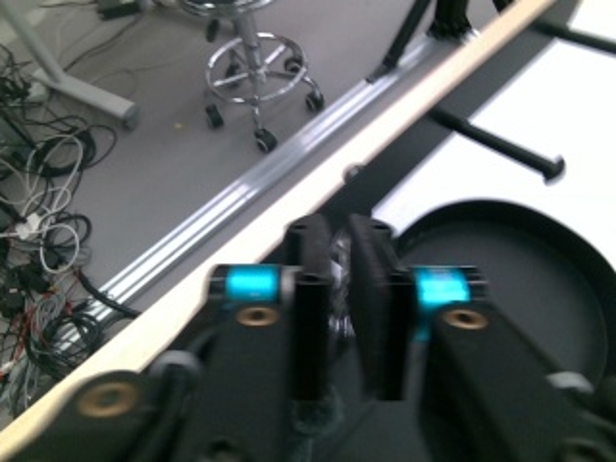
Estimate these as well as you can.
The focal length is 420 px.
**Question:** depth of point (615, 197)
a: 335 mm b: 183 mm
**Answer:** a: 335 mm

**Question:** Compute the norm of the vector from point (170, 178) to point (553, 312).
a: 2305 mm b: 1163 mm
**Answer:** b: 1163 mm

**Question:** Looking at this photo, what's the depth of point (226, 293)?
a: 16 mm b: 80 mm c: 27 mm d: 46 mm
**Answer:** b: 80 mm

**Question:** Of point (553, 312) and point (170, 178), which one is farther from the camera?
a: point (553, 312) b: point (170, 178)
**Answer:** b: point (170, 178)

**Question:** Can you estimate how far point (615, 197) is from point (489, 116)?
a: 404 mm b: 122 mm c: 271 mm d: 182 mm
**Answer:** b: 122 mm

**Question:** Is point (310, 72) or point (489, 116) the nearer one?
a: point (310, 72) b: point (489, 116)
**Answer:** b: point (489, 116)

